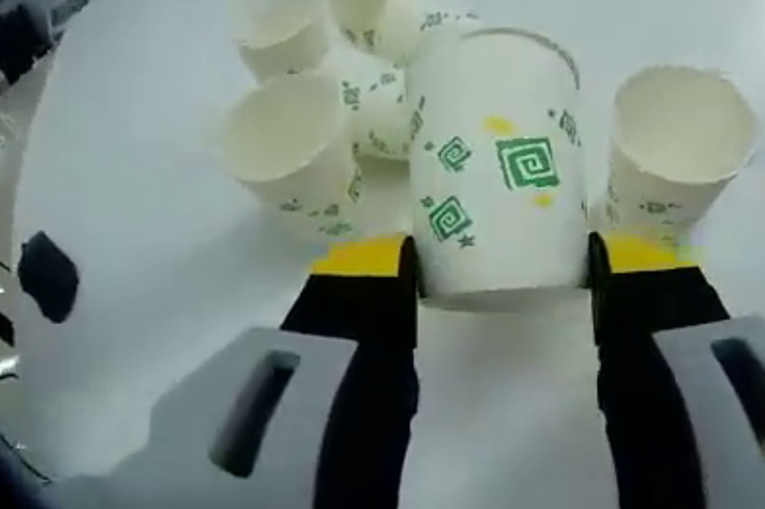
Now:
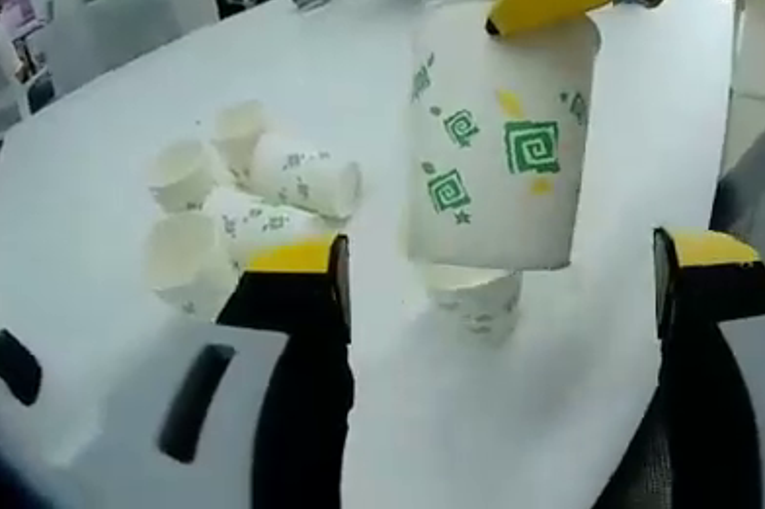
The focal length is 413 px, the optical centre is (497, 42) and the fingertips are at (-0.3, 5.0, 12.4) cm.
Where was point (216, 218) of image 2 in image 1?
[333, 86]
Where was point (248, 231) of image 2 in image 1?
[377, 101]
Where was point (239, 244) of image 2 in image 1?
[362, 117]
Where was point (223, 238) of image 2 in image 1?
[341, 111]
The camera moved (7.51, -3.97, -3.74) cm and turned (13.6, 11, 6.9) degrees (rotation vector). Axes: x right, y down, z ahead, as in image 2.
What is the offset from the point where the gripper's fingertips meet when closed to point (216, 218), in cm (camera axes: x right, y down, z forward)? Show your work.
In image 1: (333, 86)
Lens distortion: too large to triangulate
Depth ~ 23.1 cm
Right of the camera ~ -20.7 cm
Down from the camera ~ 13.0 cm
Offset = (right, down, depth) - fingertips = (-20.7, 13.0, 23.1) - (-0.3, 5.0, 12.4) = (-20.4, 8.0, 10.7) cm
Between the fingers? no
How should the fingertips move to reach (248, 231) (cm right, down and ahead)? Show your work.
In image 1: (377, 101)
Lens distortion: too large to triangulate
Depth ~ 23.2 cm
Right of the camera ~ -17.7 cm
Down from the camera ~ 13.5 cm
Offset = (right, down, depth) - fingertips = (-17.7, 13.5, 23.2) - (-0.3, 5.0, 12.4) = (-17.4, 8.5, 10.8) cm
Between the fingers? no
